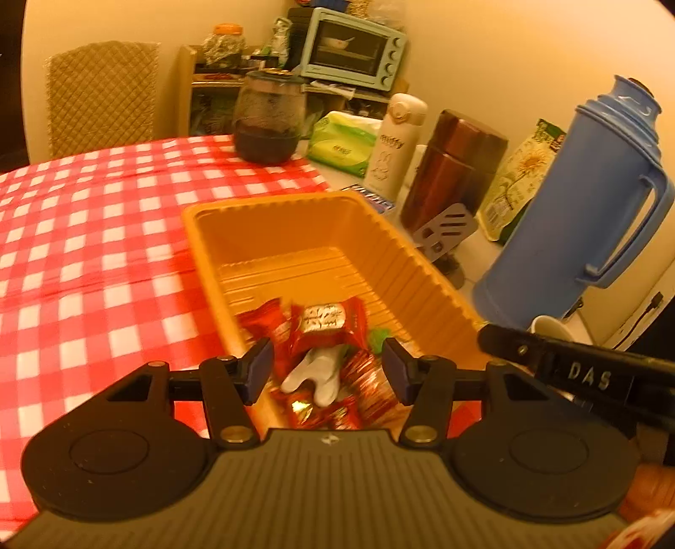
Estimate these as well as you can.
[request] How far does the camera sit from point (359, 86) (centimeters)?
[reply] Roughly 119.1 cm.
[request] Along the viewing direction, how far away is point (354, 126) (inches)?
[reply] 22.3 in, roughly.
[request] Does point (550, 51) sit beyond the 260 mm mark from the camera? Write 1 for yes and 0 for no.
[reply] 1
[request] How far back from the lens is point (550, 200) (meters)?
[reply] Looks like 0.277 m.
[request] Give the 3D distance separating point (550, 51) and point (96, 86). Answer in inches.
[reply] Looks like 57.5 in.
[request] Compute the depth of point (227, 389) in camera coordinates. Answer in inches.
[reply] Roughly 3.2 in from the viewpoint.
